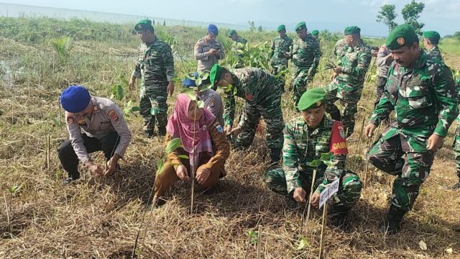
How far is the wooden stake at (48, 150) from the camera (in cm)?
316.6
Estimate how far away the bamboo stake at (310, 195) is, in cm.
221.0
